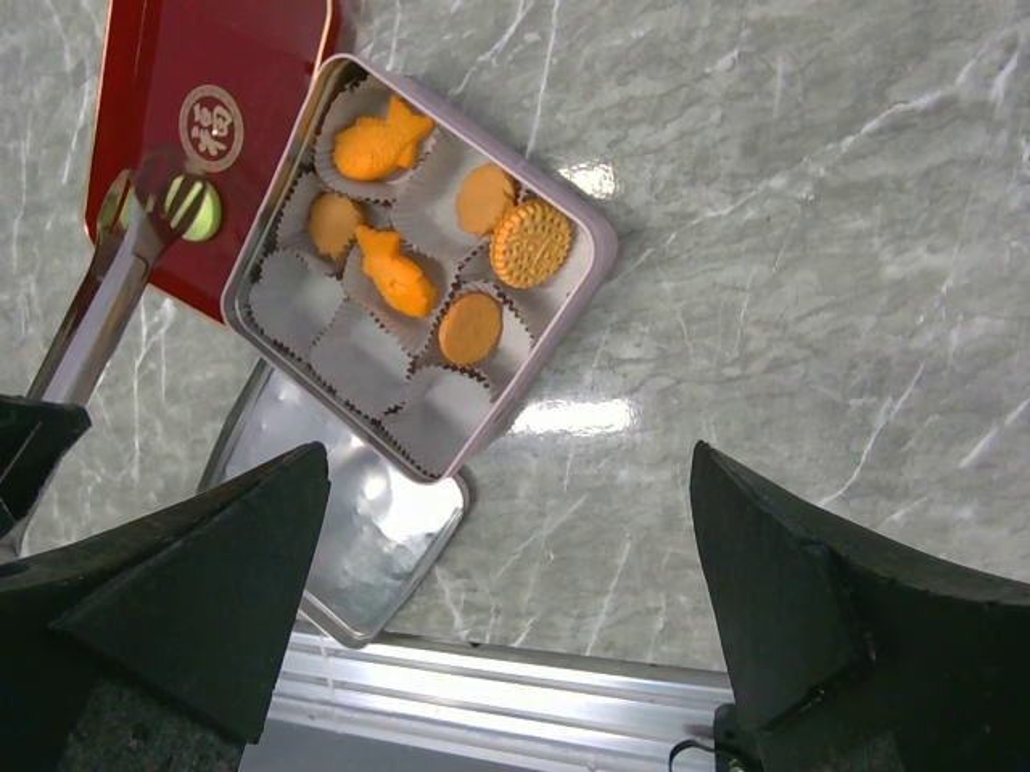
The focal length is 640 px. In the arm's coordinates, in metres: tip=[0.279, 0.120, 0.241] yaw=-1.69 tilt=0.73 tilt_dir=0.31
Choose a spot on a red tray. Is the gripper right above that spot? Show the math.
Red tray: pixel (205, 76)
Where the gripper would land: (662, 329)
Offset right in the image ~ -0.310 m
Offset up in the image ~ 0.157 m
Image right, in the arm's axes = (cos(yaw), sin(yaw)) = (cos(-1.69), sin(-1.69)) = (-0.119, -0.993)
Image up, in the arm's axes = (-sin(yaw), cos(yaw)) = (0.993, -0.119)
Move = offset right * image right + offset up * image up = -0.310 * (-0.119, -0.993) + 0.157 * (0.993, -0.119) = (0.193, 0.289) m
Goal = tip + move = (0.279, 0.120) + (0.193, 0.289) = (0.472, 0.409) m
Length of the move = sqrt(0.193**2 + 0.289**2) = 0.348 m
Lined up (within 0.02 m)? 0.348 >= 0.02, so no
